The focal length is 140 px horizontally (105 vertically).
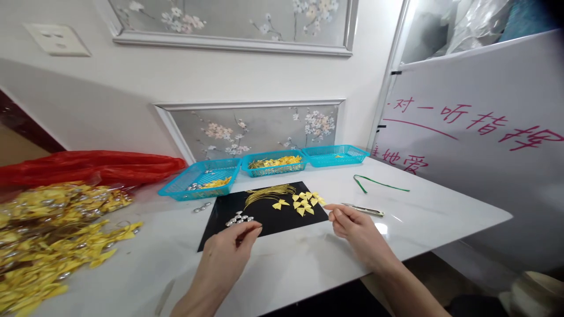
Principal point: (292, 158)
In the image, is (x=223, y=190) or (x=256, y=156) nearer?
(x=223, y=190)

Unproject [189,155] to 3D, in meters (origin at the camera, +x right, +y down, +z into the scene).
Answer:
(-0.459, -0.019, 0.625)

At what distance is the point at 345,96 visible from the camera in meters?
0.66

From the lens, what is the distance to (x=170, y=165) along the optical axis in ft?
1.78

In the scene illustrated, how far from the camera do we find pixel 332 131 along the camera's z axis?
0.76m

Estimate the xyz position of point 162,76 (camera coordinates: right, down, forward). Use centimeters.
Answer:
(-42.8, -36.1, 46.3)

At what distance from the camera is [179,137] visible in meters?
0.57

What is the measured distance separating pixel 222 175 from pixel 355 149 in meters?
0.65

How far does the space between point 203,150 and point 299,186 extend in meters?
0.49

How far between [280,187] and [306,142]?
0.38 m

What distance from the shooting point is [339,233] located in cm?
26.4

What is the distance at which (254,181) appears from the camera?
0.54m

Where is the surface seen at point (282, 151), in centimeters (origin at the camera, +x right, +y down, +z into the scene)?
(-5.0, -5.4, 73.8)

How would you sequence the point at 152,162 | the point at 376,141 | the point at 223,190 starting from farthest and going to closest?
the point at 376,141 > the point at 152,162 > the point at 223,190

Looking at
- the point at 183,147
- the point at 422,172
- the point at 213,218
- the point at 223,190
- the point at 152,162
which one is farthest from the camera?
the point at 422,172

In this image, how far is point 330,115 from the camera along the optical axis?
2.299 feet

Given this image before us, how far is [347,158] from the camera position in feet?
2.34

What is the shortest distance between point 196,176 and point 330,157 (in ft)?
2.07

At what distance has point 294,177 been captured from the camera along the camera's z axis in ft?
1.83

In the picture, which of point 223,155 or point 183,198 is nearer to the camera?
point 183,198

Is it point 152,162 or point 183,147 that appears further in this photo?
point 183,147

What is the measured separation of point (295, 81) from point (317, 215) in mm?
653

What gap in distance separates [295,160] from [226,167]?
0.34 m
